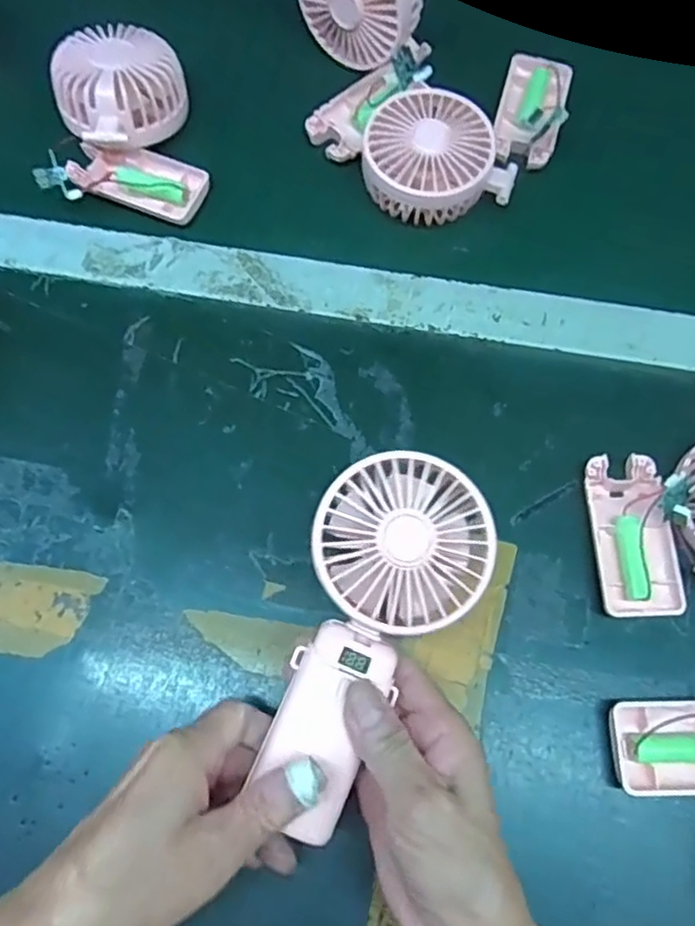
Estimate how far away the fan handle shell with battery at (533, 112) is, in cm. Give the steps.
Edge pixels: (556, 62), (527, 170)
True size ~ 8.1 cm
Apparent size = sqrt((556 - 527)**2 + (170 - 62)**2) = 112 px
Focal length ~ 650 px
Distance from the camera = focal length * true size / apparent size = 650 * 8.1 / 112 = 47.0 cm
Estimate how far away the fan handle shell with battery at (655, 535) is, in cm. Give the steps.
Edge pixels: (631, 453), (657, 617)
True size ~ 9.6 cm
Apparent size = sqrt((657 - 631)**2 + (617 - 453)**2) = 166 px
Distance from the camera = focal length * true size / apparent size = 650 * 9.6 / 166 = 37.6 cm
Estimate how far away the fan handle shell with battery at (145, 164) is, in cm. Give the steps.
Edge pixels: (68, 160), (199, 208)
True size ~ 9.7 cm
Apparent size = sqrt((199 - 68)**2 + (208 - 160)**2) = 140 px
Distance from the camera = focal length * true size / apparent size = 650 * 9.7 / 140 = 45.0 cm
